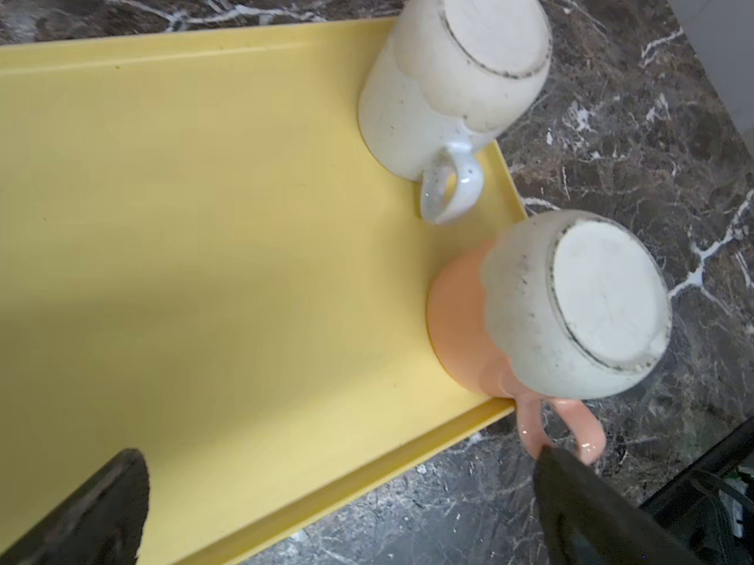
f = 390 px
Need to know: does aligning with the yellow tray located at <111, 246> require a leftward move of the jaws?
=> yes
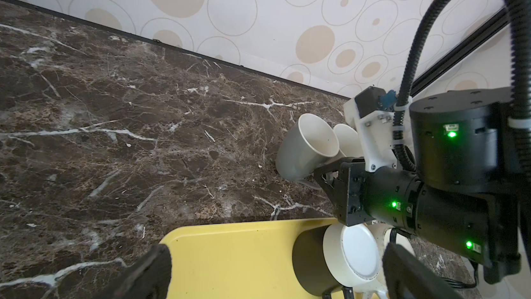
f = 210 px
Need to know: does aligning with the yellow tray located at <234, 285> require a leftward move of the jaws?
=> yes
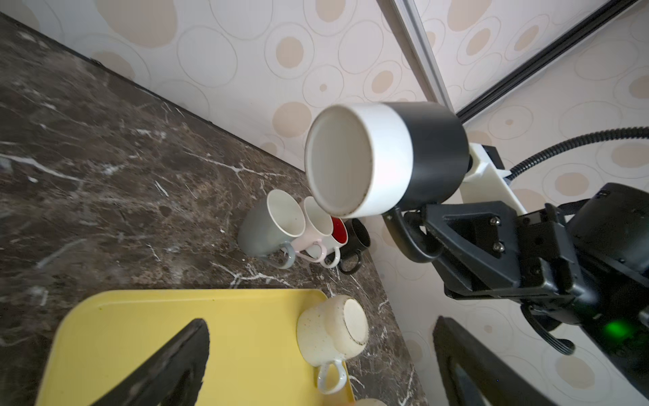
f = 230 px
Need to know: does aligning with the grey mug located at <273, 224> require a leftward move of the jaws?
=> yes
